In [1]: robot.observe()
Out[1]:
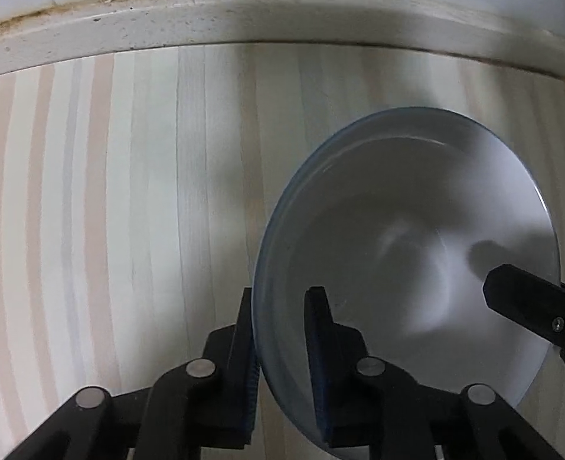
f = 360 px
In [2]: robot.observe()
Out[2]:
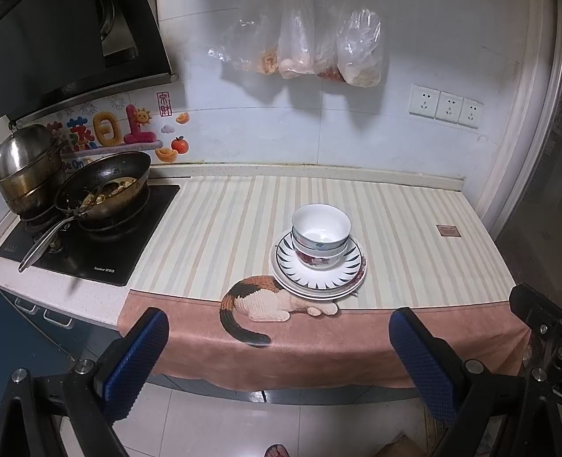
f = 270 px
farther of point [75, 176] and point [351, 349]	point [75, 176]
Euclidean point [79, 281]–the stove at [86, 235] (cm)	17.1
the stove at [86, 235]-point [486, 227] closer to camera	stove at [86, 235]
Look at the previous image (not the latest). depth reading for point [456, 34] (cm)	23.2
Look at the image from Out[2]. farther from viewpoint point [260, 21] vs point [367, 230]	point [367, 230]
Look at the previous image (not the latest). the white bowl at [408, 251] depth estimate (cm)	15.9
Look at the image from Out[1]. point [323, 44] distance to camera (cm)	22.8
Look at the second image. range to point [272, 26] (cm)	50.3
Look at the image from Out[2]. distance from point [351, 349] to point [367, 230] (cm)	33.4
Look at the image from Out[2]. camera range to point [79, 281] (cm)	54.0
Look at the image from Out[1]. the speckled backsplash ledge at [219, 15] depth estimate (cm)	20.7
